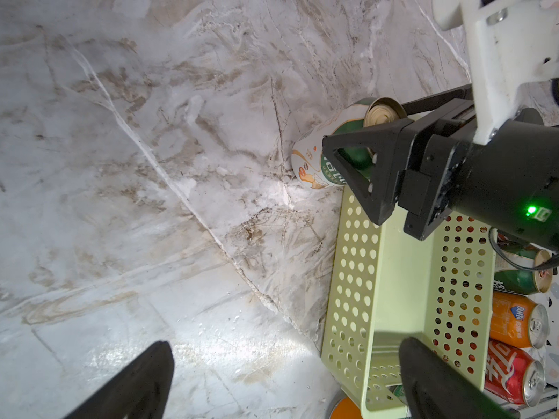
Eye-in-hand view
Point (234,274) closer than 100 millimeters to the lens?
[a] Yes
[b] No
b
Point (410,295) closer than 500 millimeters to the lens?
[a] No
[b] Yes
b
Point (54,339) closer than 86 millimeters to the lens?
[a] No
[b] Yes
a
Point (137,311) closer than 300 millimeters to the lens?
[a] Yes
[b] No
a
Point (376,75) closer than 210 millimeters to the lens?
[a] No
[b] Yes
a
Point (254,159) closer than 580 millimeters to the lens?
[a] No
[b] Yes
b
